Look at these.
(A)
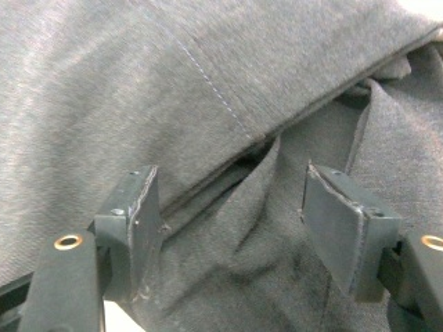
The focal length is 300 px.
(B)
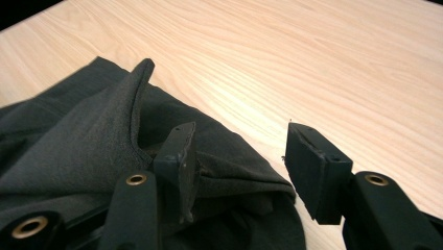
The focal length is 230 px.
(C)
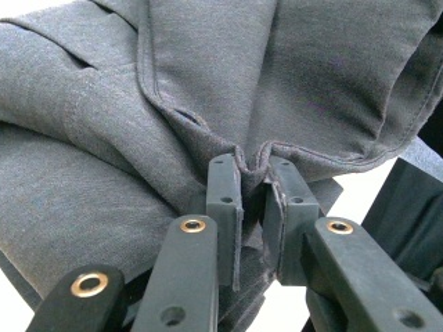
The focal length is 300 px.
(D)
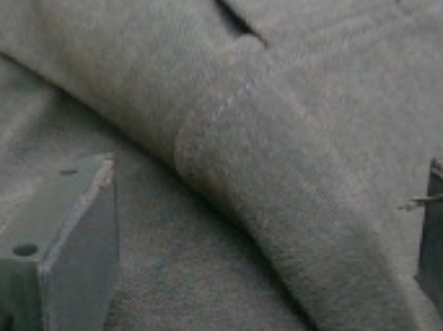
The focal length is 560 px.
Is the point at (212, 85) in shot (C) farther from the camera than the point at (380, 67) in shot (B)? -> No
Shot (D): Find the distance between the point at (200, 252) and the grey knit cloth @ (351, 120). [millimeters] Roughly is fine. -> 45
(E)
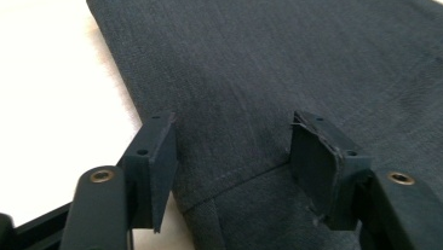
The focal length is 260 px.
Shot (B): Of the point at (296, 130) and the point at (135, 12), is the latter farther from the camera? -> Yes
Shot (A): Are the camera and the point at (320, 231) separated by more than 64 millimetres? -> Yes
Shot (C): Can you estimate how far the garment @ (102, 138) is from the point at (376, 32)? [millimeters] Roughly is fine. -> 148
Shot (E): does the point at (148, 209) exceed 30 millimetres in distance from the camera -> Yes
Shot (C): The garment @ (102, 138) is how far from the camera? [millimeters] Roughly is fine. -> 125
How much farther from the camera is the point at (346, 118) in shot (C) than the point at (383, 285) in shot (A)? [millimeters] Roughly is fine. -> 95
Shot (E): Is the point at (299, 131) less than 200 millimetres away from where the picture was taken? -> Yes
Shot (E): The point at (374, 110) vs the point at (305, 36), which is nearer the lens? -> point at (374, 110)
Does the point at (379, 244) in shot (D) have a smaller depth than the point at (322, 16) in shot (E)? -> Yes
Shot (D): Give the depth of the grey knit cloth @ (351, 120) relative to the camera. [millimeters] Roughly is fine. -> 127
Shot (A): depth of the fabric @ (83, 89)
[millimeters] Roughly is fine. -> 121
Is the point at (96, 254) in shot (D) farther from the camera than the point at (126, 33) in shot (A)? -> No
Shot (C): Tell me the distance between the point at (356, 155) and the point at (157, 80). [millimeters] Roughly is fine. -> 108
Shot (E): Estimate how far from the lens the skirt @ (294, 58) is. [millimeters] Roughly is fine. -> 160
